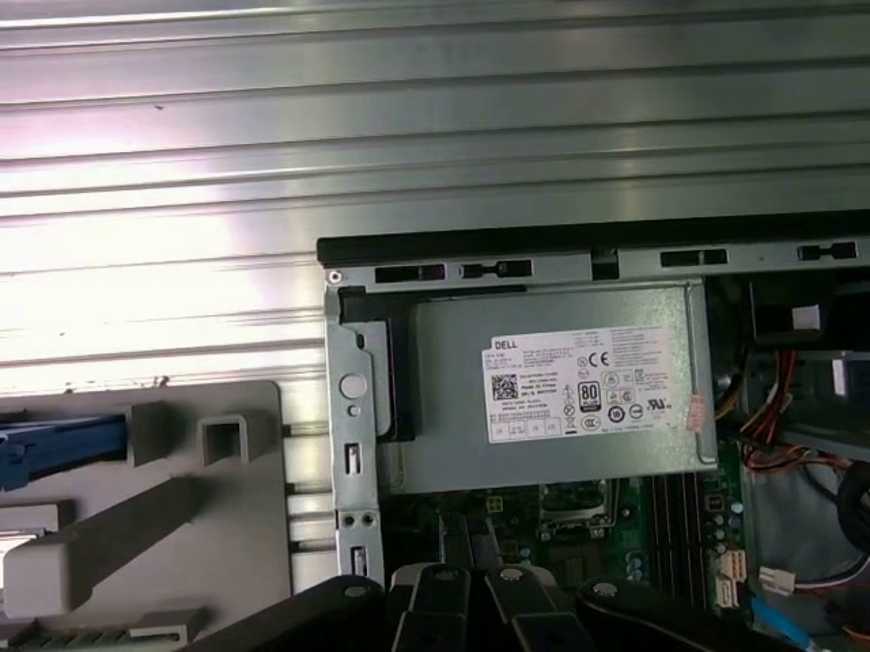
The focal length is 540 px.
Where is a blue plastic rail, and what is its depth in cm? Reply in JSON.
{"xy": [61, 444], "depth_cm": 26.9}
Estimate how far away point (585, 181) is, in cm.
38.4
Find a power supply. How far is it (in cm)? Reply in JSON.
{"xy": [558, 387], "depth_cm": 21.7}
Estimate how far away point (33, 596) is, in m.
0.220
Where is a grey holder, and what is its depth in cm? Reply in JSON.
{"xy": [204, 518], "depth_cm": 36.1}
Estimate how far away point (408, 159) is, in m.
0.381
